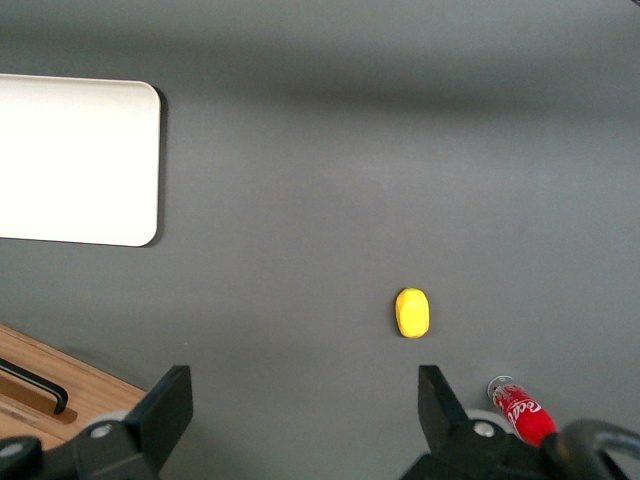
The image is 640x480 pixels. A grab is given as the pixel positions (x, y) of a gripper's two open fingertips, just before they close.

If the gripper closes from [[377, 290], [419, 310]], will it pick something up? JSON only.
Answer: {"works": false, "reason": "finger_hits_object"}

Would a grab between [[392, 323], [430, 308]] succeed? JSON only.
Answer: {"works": true}

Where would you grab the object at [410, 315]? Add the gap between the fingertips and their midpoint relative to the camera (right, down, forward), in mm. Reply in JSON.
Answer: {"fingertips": [[388, 310], [430, 310]], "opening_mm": 69, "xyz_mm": [138, 114, 626]}

